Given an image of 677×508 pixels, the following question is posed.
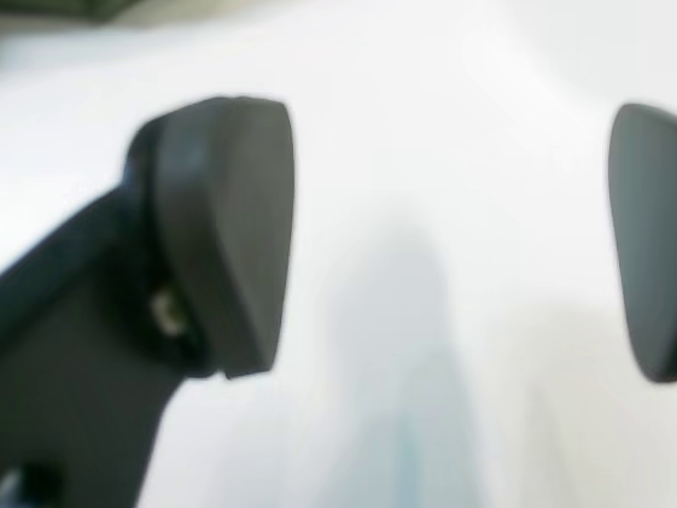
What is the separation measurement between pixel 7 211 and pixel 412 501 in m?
0.125

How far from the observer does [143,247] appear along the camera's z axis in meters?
0.081

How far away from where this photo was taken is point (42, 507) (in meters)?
0.073

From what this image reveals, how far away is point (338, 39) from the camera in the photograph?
0.185 m

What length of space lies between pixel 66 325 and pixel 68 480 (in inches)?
0.64

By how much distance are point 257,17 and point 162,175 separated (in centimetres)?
12.8

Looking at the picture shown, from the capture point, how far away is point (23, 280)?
0.248ft

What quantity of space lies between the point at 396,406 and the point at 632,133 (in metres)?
0.086

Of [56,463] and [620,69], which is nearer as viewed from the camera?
[56,463]

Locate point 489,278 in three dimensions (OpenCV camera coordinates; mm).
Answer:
(37, 6, 158)

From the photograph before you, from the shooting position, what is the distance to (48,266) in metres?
0.078

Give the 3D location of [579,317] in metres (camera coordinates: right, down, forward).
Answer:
(0.057, 0.015, 0.152)

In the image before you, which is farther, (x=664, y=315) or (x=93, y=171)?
(x=93, y=171)

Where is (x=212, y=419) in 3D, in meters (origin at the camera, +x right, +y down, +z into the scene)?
(-0.027, 0.037, 0.161)

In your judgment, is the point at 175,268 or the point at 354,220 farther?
the point at 354,220

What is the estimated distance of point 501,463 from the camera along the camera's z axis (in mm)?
146

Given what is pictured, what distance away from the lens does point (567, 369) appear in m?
0.149

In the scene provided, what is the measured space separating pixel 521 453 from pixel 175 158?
0.346 feet

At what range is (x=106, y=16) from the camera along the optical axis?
198 millimetres

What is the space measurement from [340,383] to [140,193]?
0.090 metres

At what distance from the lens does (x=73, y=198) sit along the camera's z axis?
18.4cm
